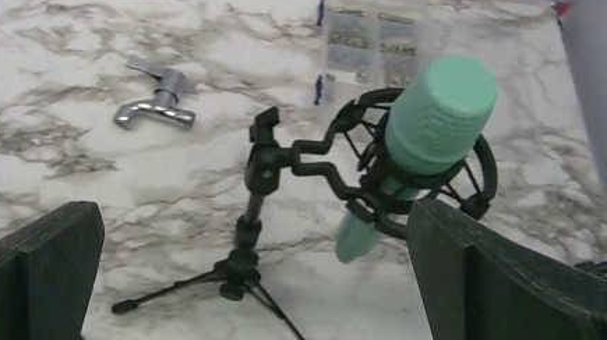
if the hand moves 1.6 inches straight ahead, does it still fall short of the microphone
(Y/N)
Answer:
Y
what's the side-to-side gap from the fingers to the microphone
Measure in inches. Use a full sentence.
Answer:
The left/right gap between the gripper fingers and the microphone measures 3.2 inches to the right.
